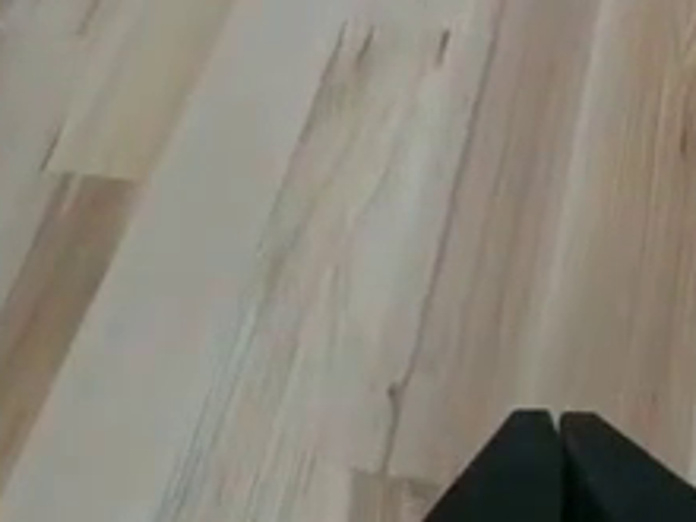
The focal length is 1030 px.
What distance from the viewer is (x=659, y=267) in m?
0.28

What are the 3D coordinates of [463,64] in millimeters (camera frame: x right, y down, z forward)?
(39, -65, 342)

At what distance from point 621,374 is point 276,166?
129 millimetres

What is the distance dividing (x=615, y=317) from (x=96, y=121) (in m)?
0.19

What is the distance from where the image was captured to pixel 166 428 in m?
0.28

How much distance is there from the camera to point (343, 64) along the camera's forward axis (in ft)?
1.16

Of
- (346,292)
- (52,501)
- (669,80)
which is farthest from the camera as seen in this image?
(669,80)

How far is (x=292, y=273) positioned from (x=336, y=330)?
0.98 inches

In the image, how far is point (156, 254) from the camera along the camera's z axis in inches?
12.53

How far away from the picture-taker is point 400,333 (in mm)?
286

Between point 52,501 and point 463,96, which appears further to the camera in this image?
point 463,96

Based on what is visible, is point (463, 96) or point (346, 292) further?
point (463, 96)

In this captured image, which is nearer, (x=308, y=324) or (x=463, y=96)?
(x=308, y=324)

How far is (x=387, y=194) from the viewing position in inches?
12.45

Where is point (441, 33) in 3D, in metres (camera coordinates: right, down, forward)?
(0.033, -0.078, 0.352)

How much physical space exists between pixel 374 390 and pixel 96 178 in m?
0.12

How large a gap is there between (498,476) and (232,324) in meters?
0.22

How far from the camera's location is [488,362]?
27.5 cm

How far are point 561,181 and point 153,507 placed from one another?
0.15m

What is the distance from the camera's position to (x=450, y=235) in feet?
0.99

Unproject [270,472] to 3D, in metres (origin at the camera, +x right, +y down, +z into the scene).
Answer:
(-0.019, 0.055, 0.269)

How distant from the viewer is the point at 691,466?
0.812 ft

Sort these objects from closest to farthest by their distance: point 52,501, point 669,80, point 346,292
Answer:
point 52,501 → point 346,292 → point 669,80
